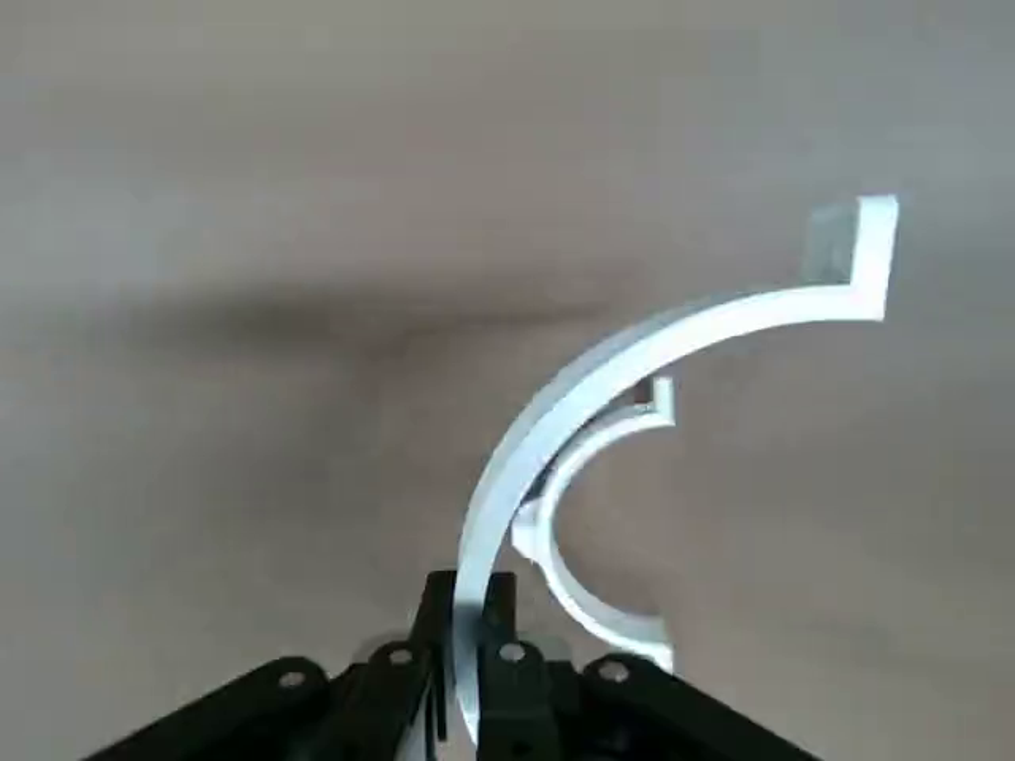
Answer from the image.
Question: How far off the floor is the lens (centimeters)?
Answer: The camera is at 27.9 cm.

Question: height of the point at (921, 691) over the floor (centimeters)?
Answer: It's 0.0 cm up.

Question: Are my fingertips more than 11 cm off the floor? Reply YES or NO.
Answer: YES

